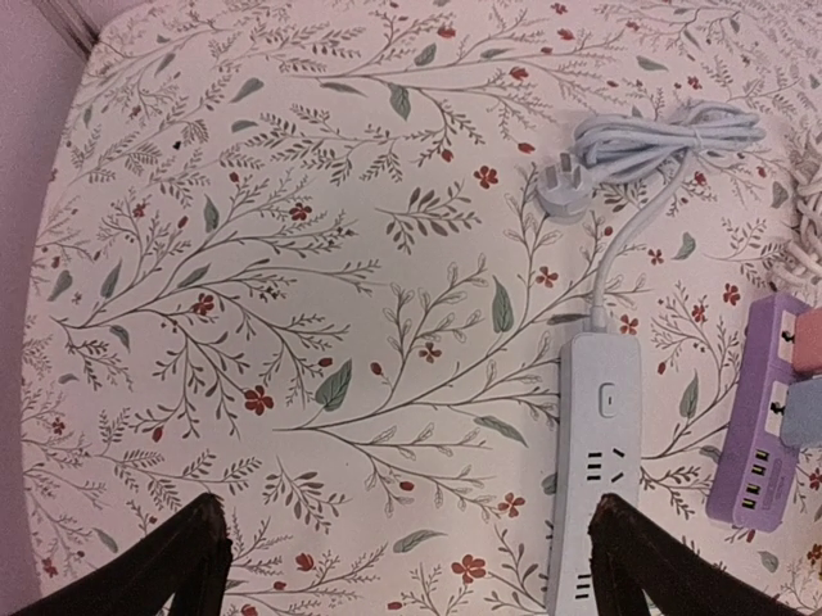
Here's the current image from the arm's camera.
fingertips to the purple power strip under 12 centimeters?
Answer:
No
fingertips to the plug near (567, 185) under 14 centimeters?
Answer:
No
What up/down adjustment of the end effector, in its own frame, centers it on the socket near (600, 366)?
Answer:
3.9 centimeters down
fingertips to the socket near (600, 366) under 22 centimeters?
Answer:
Yes
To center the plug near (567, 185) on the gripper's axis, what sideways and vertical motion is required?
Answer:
9.8 centimeters right; 4.6 centimeters up
